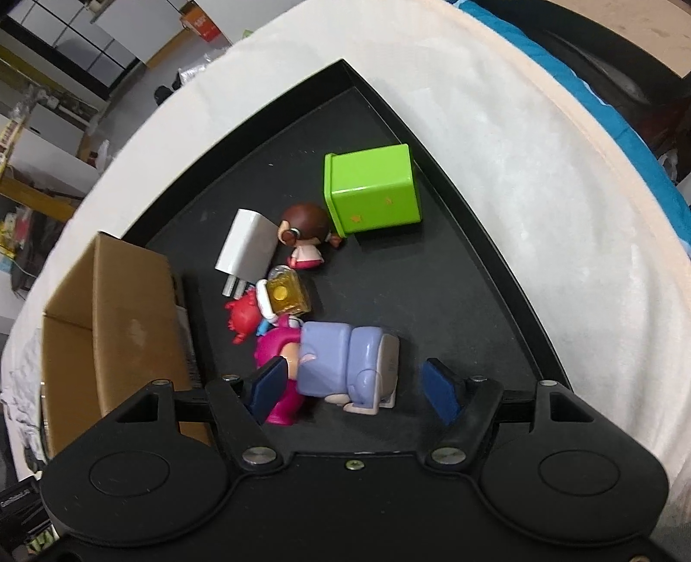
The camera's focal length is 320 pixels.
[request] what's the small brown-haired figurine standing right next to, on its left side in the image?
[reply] a white plug adapter
[request] How far does the purple toy at pixel column 346, row 359 sit from the spot at pixel column 170, row 54?
[reply] 2572 mm.
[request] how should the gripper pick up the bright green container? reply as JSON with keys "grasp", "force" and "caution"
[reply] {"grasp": "close the fingers on two opposite side walls", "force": "light to moderate", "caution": "avoid squeezing hard enough to dent or slip on the smooth walls"}
[request] Please report the distance between the lens and the spot at pixel column 387, row 430.
[reply] 173 mm.
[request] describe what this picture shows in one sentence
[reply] A black two-fingered gripper with blue fingertips hovers over a black tray holding small toys, a white plug adapter and a green container, with an open cardboard box to the left and white fabric around it.
